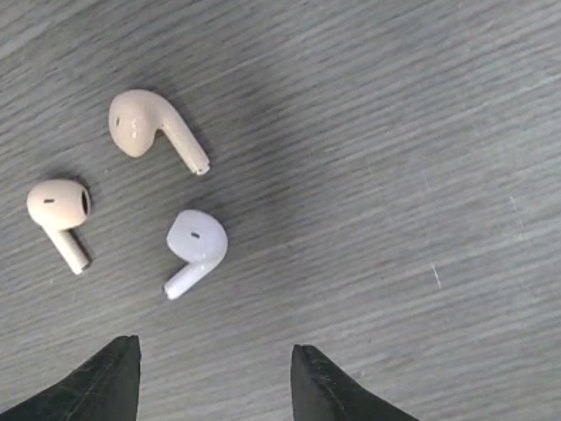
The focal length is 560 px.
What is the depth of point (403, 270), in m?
0.168
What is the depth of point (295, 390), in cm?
14.2
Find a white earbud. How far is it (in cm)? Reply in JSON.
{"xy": [140, 112], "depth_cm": 14.9}
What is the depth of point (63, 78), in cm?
15.9
